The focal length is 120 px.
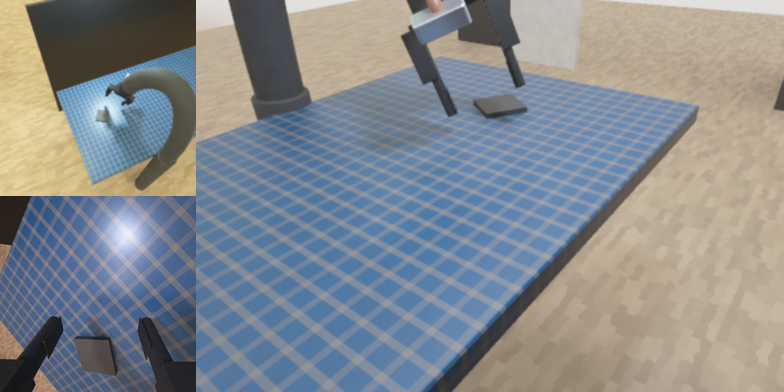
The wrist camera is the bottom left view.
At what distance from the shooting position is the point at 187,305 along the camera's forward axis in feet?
0.417

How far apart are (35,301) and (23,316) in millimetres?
60

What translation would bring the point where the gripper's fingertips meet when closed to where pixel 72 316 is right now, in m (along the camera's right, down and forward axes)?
(-0.046, 0.007, 0.080)

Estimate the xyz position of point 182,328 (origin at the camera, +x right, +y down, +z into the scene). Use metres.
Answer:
(0.105, 0.042, 0.135)

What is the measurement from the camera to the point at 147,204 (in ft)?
0.400

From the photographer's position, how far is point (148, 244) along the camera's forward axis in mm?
130

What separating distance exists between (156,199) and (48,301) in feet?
0.712

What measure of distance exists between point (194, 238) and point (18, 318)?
13.41 inches

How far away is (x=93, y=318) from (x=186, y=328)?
12.8 centimetres

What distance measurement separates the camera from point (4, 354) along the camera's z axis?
178.3cm

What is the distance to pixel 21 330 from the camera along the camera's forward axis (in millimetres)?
286

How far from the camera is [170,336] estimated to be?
144 mm

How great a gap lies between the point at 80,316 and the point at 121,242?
5.16 inches

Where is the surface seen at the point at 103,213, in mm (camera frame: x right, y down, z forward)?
(7, -100, 144)

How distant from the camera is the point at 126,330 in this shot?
17.0 centimetres

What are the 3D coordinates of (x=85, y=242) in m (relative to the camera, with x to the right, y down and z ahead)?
(-0.017, -0.072, 0.164)

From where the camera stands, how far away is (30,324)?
26.4 cm

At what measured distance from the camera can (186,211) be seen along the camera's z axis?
0.109m

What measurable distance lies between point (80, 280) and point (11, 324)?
0.230m

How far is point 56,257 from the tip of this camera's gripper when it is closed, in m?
0.130
